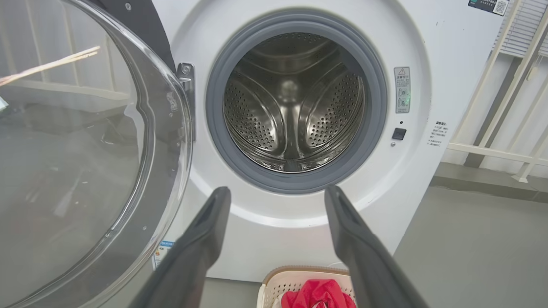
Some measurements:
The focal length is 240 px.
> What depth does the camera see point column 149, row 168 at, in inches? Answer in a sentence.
Relative to the camera, point column 149, row 168 sits at a depth of 13.1 inches.
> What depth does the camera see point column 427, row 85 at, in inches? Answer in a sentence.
Relative to the camera, point column 427, row 85 sits at a depth of 15.6 inches.
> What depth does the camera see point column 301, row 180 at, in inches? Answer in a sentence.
Relative to the camera, point column 301, row 180 sits at a depth of 20.1 inches.
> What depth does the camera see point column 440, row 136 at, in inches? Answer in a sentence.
Relative to the camera, point column 440, row 136 sits at a depth of 16.8 inches.
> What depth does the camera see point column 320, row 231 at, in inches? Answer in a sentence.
Relative to the camera, point column 320, row 231 sits at a depth of 20.8 inches.
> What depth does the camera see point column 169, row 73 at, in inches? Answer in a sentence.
Relative to the camera, point column 169, row 73 sits at a depth of 9.6 inches.
